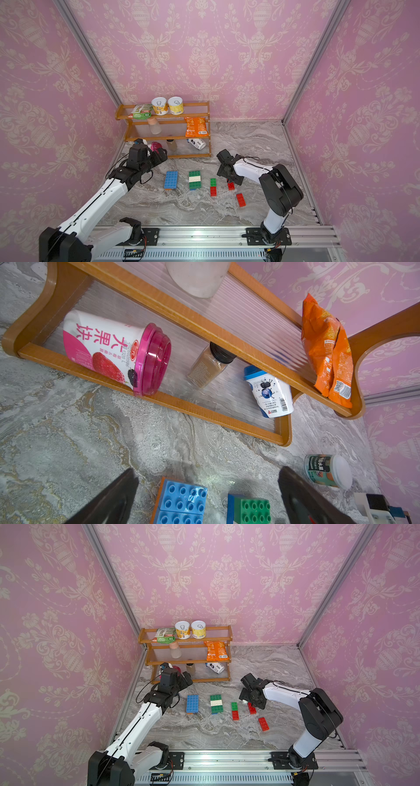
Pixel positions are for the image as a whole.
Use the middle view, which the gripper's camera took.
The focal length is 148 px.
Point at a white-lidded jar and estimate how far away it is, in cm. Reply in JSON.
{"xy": [327, 471], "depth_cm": 34.0}
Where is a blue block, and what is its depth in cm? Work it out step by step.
Location: (181, 498)
Endpoints: (160, 494), (205, 503)
Span in pixels = √((205 - 160)² + (503 - 494)²) = 46 px
Real span ≈ 6.5 cm
Distance = focal length × real span / span in pixels = 148 × 6.5 / 46 = 20.9 cm
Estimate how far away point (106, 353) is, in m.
0.18
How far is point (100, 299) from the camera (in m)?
0.27
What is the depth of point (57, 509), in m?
0.17
